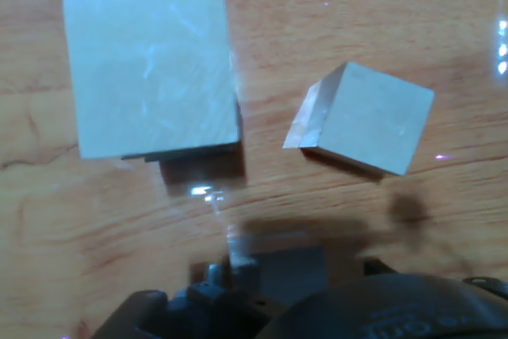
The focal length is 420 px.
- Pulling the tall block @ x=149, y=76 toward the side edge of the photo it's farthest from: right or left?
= right
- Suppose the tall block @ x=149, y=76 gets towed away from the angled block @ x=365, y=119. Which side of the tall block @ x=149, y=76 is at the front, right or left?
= left
